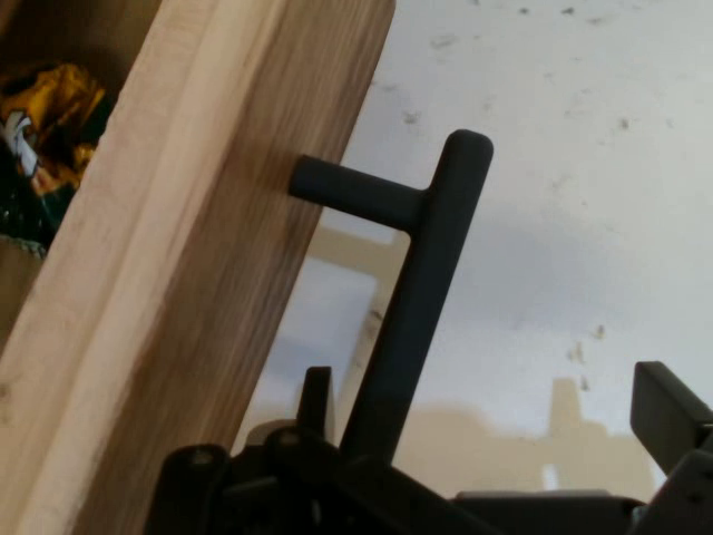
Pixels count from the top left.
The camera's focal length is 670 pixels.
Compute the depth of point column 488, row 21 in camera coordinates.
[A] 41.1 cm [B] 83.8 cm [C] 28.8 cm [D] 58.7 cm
[C]
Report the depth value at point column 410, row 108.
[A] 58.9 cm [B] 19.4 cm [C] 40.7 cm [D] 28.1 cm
[D]
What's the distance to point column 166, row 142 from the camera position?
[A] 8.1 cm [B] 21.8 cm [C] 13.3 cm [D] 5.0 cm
[C]
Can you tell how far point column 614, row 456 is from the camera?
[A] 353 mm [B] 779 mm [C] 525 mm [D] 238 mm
[D]
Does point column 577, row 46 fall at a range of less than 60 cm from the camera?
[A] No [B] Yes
[B]
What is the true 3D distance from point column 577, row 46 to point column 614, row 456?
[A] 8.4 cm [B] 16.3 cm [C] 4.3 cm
[B]
